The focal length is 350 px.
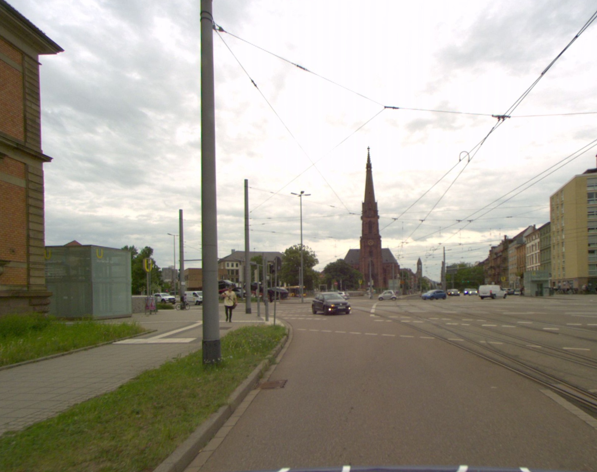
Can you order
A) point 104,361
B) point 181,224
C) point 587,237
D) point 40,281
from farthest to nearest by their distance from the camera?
point 587,237 → point 181,224 → point 40,281 → point 104,361

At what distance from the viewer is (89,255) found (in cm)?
2099

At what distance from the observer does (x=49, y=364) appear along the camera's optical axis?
26.4 ft

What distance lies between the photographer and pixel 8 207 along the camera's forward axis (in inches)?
535

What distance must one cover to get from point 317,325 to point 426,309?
1077cm

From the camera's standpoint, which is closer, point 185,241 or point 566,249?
point 185,241

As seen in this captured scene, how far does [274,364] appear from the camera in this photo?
25.4ft

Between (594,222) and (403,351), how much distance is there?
73.8m

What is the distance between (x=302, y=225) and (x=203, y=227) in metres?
40.2

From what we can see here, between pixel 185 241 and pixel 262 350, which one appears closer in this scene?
pixel 262 350

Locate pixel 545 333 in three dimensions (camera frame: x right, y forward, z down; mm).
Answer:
(8163, 10002, 3122)

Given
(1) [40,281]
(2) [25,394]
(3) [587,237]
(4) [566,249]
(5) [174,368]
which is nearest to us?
(2) [25,394]

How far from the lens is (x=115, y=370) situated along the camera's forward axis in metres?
7.36

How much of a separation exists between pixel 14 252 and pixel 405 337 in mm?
13652

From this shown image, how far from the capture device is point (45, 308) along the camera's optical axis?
1415 cm

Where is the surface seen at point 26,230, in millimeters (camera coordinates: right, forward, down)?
(-9489, 14054, -38)

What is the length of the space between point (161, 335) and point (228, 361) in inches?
259

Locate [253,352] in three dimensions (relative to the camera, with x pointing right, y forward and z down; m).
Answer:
(-0.98, 7.85, 2.68)

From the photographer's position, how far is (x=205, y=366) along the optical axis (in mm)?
6297

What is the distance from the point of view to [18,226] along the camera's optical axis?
45.2 feet

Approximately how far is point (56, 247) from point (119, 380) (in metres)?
18.3

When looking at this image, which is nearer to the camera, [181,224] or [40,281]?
[40,281]

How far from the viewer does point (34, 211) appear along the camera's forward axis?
1440cm
